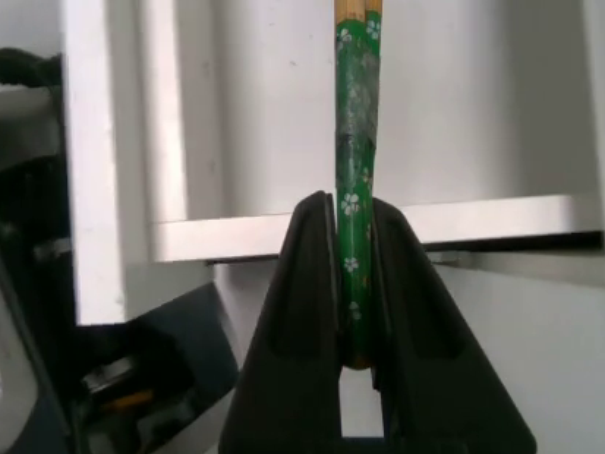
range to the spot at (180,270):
259 mm
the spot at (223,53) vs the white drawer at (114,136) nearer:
the white drawer at (114,136)
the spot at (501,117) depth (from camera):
340 mm
